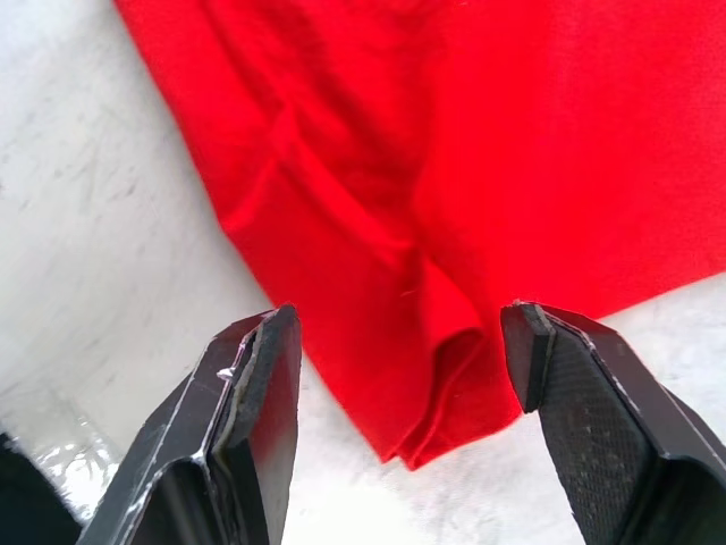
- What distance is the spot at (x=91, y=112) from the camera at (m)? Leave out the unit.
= 0.150
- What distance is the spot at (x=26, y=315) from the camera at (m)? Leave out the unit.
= 0.148
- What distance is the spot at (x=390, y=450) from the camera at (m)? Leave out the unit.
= 0.126
